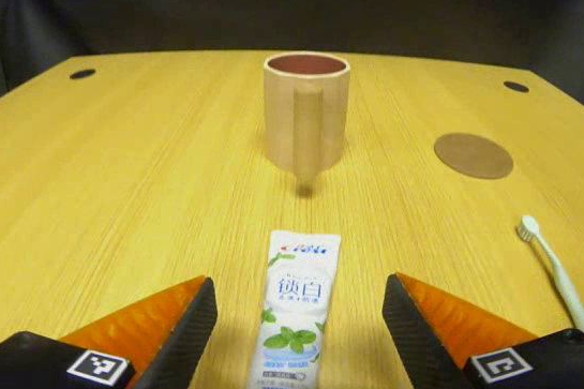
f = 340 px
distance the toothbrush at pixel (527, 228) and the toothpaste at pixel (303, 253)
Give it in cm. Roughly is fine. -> 18 cm
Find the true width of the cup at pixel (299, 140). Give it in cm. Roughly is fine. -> 7 cm
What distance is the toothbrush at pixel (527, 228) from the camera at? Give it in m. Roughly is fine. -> 0.22 m
